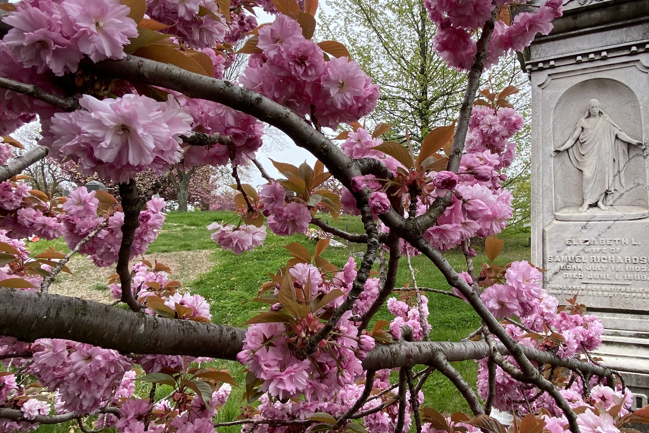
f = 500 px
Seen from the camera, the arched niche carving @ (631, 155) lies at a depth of 10 feet.
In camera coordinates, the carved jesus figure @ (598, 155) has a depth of 10 feet.
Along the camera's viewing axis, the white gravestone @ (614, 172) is 10 feet out.
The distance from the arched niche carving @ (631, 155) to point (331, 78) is 8 feet.
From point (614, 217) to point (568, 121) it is 2 feet.
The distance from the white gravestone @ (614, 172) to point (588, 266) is 2 feet.
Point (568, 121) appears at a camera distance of 10 feet.
